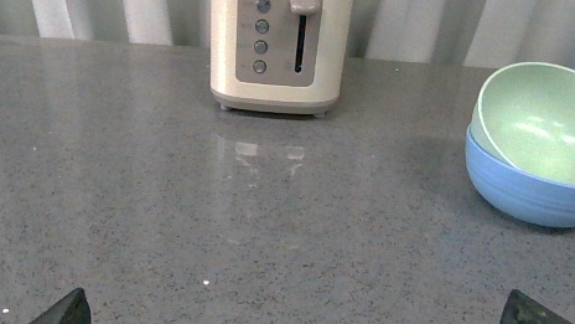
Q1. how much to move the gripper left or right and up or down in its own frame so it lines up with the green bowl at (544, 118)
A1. 26.3cm right / 8.6cm down

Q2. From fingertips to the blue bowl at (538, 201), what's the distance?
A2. 33.6cm

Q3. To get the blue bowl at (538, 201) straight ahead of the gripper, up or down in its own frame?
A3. down

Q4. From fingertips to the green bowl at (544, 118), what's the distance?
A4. 44.2cm

